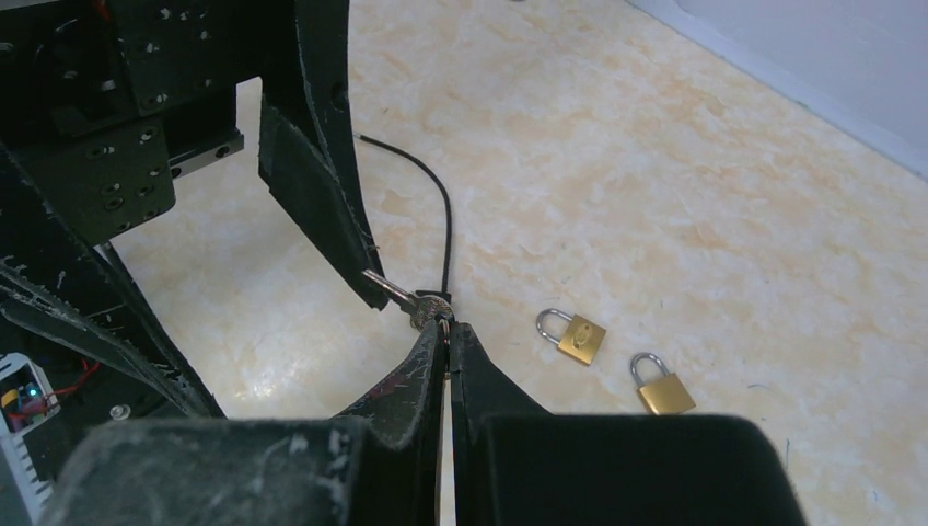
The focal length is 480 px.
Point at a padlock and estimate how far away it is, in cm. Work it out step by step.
Location: (665, 397)
Endpoints: (639, 397), (676, 373)
Size in pixels = sqrt((676 - 639)**2 + (397 - 373)**2) = 44 px
Physical size ~ 3.9 cm
Depth = focal length * physical size / size in pixels = 480 * 3.9 / 44 = 42.5 cm
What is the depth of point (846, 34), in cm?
52.4
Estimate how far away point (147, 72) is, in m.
0.12
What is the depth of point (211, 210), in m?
0.49
